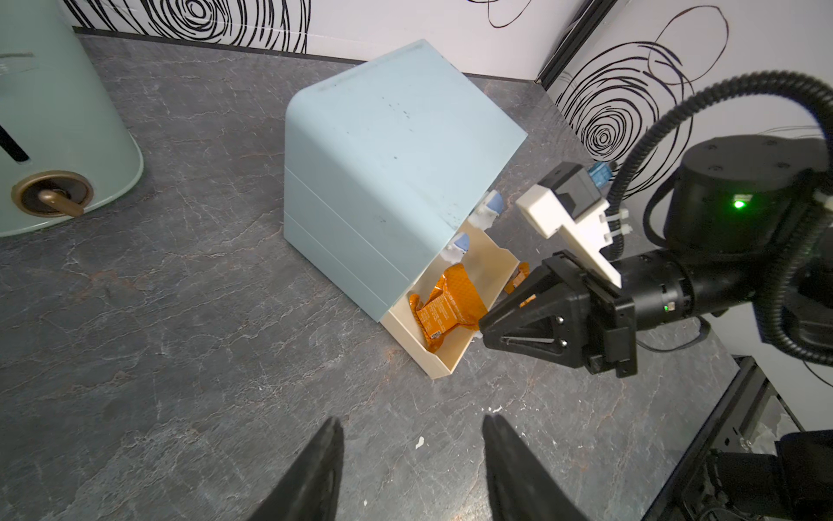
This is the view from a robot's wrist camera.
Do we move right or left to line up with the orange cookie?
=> To grasp the orange cookie, the jaws have to slide right.
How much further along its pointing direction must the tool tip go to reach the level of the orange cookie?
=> Moving straight along its axis, the tool tip reaches the level of the orange cookie after 188 mm.
